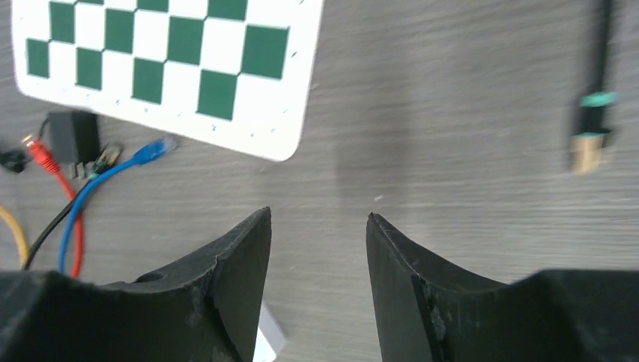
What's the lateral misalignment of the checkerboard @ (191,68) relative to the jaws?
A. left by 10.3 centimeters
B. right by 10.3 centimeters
A. left by 10.3 centimeters

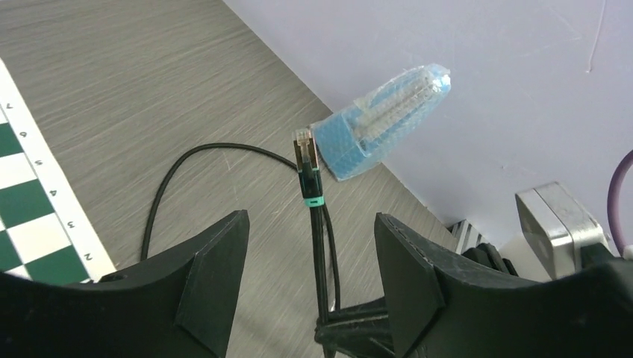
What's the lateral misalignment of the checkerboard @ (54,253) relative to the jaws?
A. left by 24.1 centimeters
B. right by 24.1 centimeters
A. left by 24.1 centimeters

